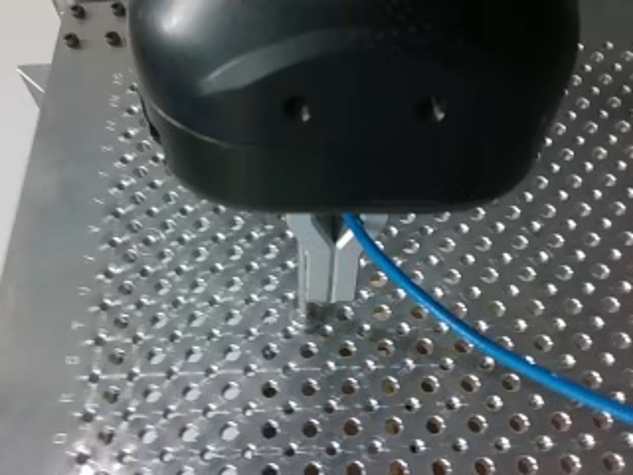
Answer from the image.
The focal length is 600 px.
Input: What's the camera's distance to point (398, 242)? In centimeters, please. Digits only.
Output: 34.5
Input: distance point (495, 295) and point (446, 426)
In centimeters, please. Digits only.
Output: 7.8
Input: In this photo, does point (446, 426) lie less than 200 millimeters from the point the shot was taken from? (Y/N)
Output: N.
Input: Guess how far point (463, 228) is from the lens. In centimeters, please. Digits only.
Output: 35.0
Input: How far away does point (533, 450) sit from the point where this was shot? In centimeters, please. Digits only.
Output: 28.9
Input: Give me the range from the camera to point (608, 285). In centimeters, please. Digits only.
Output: 33.3
